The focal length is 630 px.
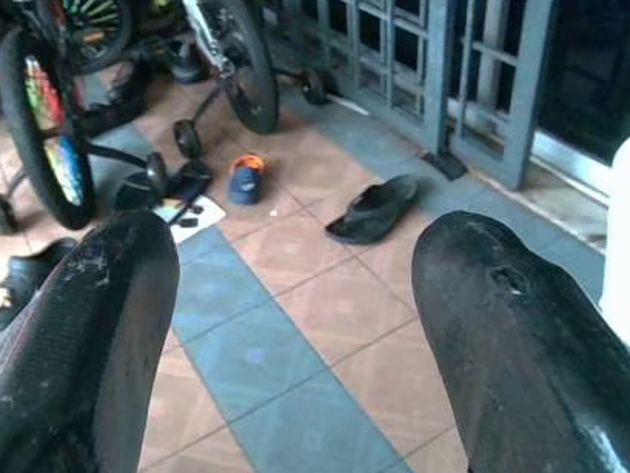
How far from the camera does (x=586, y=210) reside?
48.51 inches

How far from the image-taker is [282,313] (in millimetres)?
1133

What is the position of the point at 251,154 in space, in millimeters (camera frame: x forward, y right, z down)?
(1390, -141, -183)

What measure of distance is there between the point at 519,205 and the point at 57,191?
0.892m

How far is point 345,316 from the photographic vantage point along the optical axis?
1.112m

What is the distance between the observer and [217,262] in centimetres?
123.8

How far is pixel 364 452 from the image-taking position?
948 millimetres

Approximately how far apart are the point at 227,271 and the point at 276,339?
7.58 inches

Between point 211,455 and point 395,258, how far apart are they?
484mm

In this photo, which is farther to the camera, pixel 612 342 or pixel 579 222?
pixel 579 222

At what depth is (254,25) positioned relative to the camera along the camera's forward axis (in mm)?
1311

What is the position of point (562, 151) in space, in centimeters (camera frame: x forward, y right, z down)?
(128.2, 49.0, -16.9)

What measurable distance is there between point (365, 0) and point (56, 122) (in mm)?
732

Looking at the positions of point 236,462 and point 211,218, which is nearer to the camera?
point 236,462

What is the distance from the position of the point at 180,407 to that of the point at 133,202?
519 mm

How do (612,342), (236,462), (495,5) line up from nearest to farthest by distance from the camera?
(612,342) → (236,462) → (495,5)

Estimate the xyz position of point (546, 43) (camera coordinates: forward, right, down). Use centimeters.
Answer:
(106.9, 38.6, -32.3)

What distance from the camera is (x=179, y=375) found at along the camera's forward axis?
1065 millimetres

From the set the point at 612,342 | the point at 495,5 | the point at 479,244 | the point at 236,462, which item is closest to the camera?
the point at 612,342

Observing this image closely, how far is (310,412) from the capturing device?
1000 mm

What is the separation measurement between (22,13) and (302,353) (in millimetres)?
922

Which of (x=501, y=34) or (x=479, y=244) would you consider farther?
(x=501, y=34)

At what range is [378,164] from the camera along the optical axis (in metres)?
1.391
